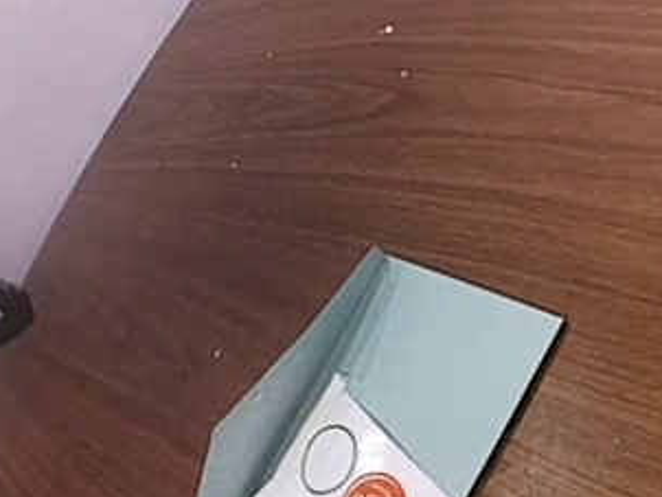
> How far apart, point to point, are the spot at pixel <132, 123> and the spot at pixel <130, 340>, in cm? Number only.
27.3
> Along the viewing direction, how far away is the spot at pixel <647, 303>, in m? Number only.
0.269
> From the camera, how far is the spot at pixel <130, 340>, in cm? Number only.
50.6
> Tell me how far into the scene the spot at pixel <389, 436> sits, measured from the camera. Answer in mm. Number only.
317
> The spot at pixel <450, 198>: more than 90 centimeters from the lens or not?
Nope
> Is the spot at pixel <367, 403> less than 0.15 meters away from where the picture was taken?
Nope
